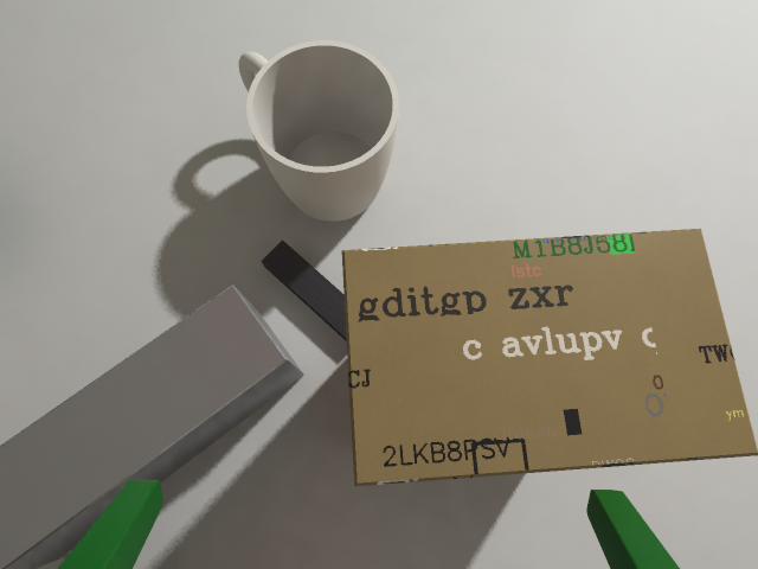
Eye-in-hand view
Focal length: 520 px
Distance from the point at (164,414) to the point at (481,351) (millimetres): 165 mm
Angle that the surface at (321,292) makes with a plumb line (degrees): 90°
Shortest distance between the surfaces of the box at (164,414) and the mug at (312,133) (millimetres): 63 mm
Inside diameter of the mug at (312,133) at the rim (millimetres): 72 mm
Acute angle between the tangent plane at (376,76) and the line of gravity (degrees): 2°
